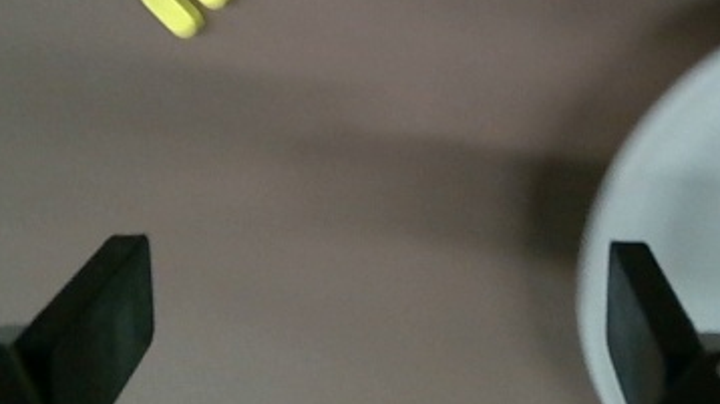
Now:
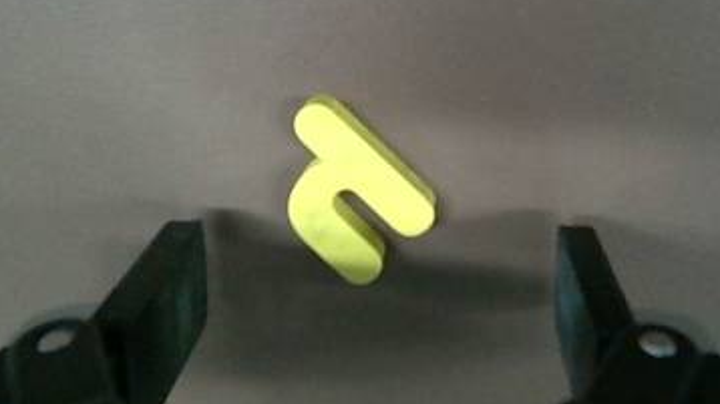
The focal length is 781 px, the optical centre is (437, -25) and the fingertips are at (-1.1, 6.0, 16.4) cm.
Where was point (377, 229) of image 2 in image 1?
[194, 4]
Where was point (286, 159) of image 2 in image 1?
out of view
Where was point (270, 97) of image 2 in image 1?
out of view
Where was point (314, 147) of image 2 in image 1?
out of view
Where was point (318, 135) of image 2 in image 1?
out of view
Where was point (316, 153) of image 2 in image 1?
out of view
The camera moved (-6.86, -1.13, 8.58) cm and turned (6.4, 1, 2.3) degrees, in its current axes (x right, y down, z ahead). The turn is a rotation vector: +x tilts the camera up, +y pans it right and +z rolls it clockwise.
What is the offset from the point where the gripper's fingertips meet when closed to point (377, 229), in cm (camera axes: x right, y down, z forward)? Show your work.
Same point in image 1: (194, 4)
Lens distortion: small
Corrected for the turn = (194, 4) rotated by (-6.4, -1, -2.3) degrees = (179, 103)
Shift in x = 179 - 377 = -198 px
Pixels from centre = 179 - 437 = -258 px
Depth = (focal length * move right - pixels from centre * move ahead) / shift = (781 * (-6.86) - (-258) * 8.58) / (-198) = (-5357.66 - (-2213.64)) / (-198) = -3144.02 / (-198) = 15.9 cm
Right of the camera = (x - centre x) * depth / focal length = (377 - 437) * 15.9 / 781 = -1.2 cm
Down from the camera = (y - centre y) * depth / focal length = (229 - (-25)) * 15.9 / 781 = 5.2 cm
From the fingertips = (right, down, depth) - fingertips = (-1.2, 5.2, 15.9) - (-1.1, 6.0, 16.4) = (-0.1, -0.8, -0.5) cm
Would closing now pinch that exact spot? yes
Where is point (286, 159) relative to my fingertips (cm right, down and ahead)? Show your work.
Same point in image 1: out of view, so can't triangulate
Depth ≈ 15.8 cm
Right of the camera = (x - centre x) * depth / focal length = (286 - 437) * 15.8 / 781 = -3.1 cm
Down from the camera = (y - centre y) * depth / focal length = (159 - (-25)) * 15.8 / 781 = 3.7 cm
From the fingertips = (right, down, depth) - fingertips = (-3.1, 3.7, 15.8) - (-1.1, 6.0, 16.4) = (-2.0, -2.3, -0.6) cm
Would closing now pinch that exact spot? no
